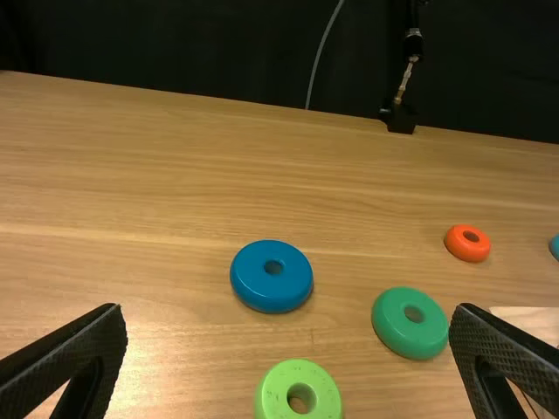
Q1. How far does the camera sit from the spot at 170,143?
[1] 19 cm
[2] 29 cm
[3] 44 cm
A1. [3]

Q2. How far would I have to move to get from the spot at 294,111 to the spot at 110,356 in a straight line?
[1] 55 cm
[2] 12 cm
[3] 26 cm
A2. [1]

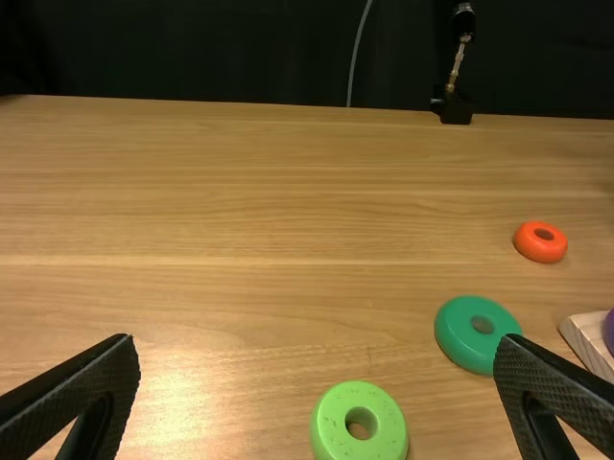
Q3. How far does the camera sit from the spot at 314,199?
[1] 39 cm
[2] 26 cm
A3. [1]

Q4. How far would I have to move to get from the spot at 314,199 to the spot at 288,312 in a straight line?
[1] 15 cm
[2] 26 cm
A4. [1]

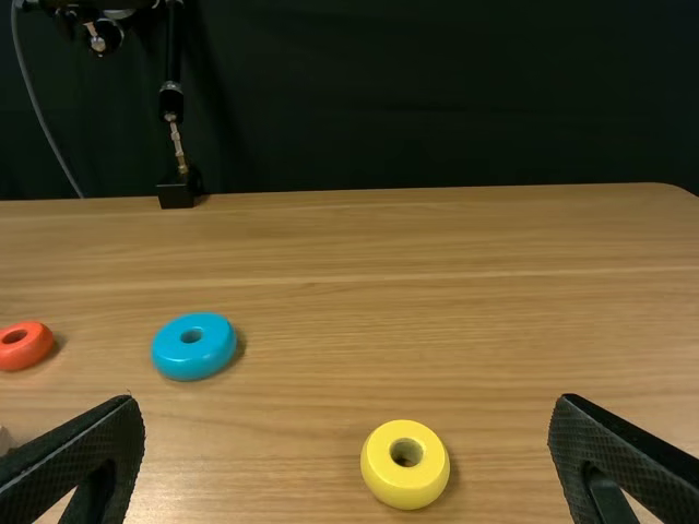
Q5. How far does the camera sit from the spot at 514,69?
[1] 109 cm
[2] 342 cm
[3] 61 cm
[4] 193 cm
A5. [3]

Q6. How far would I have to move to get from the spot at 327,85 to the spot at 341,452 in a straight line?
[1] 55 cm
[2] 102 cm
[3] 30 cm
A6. [1]

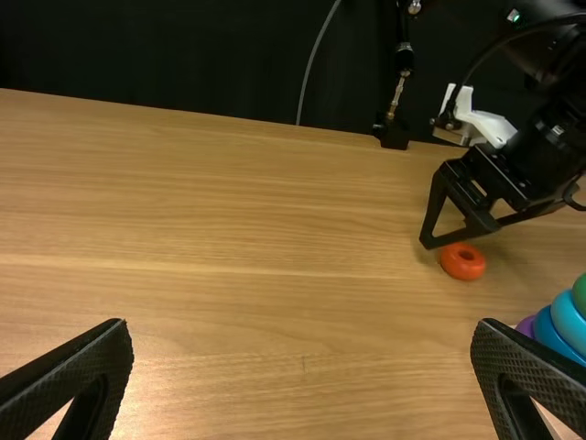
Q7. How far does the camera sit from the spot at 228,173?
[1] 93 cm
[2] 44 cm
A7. [2]

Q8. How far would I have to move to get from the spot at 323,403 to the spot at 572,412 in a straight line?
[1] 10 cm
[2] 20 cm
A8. [2]

